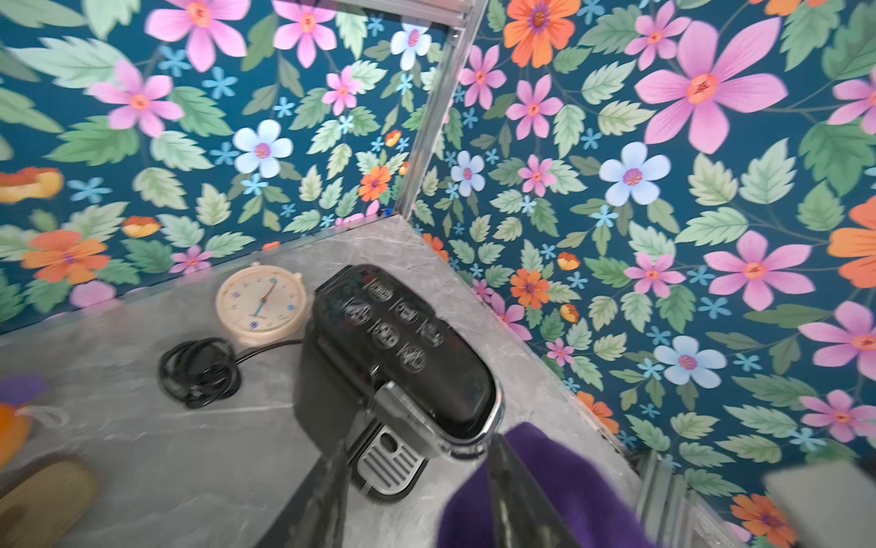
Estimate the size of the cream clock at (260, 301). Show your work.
Real size ≈ 13.2 cm
Opposite edges: (251, 265), (272, 342)
Size in the image = sqrt((272 - 251)^2 + (342 - 265)^2) = 80 px
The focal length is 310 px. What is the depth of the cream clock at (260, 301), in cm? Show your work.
Depth = focal length * real size / size in the image = 310 * 13.2 / 80 = 51.1 cm
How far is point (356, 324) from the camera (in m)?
0.269
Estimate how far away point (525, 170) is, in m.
0.573
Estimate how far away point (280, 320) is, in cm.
47.2
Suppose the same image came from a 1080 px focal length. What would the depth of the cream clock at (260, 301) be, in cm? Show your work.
Depth = focal length * real size / size in the image = 1080 * 13.2 / 80 = 178.2 cm
